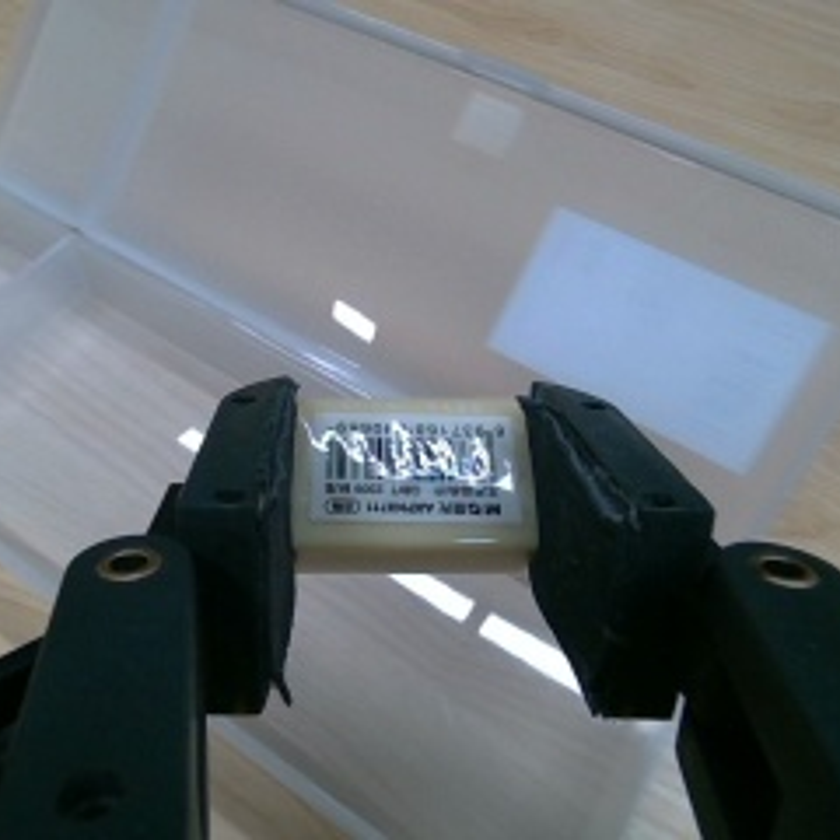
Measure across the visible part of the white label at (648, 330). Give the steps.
Physical span: about 5.4 cm
Endpoints: (527, 270), (790, 401)
Apparent span = sqrt((790 - 527)^2 + (401 - 270)^2) = 294 px
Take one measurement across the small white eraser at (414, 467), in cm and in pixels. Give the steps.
Physical span: about 2.3 cm
Endpoints: (414, 400), (414, 572)
Apparent span = 572 - 400 = 172 px
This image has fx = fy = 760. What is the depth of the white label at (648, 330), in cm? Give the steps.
Depth = focal length * physical span / apparent span = 760 * 5.4 / 294 = 14.0 cm
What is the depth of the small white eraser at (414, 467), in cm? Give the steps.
Depth = focal length * physical span / apparent span = 760 * 2.3 / 172 = 10.2 cm
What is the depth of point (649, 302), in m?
0.145
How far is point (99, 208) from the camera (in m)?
0.196
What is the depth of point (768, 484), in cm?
17.6
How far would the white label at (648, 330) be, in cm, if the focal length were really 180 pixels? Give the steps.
Depth = focal length * physical span / apparent span = 180 * 5.4 / 294 = 3.3 cm
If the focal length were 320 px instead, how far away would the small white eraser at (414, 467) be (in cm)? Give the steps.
Depth = focal length * physical span / apparent span = 320 * 2.3 / 172 = 4.3 cm
